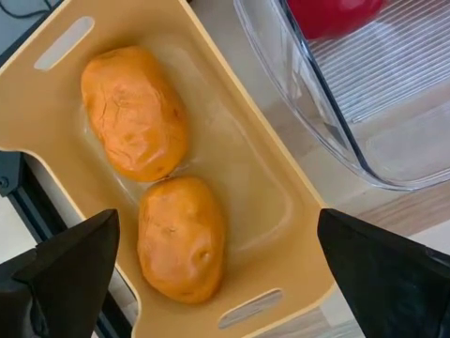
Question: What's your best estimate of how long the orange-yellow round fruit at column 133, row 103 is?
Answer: 0.085 meters

